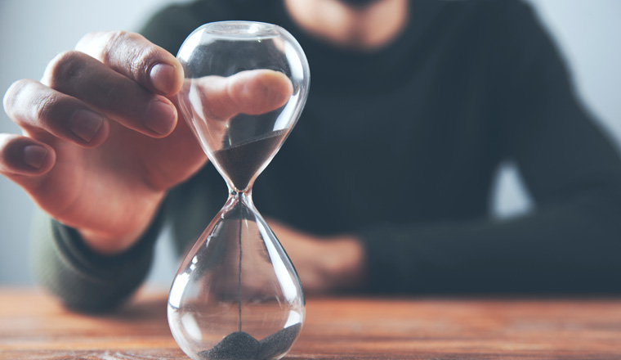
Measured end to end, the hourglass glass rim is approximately 38 millimetres.
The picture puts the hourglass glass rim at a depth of 397 millimetres.
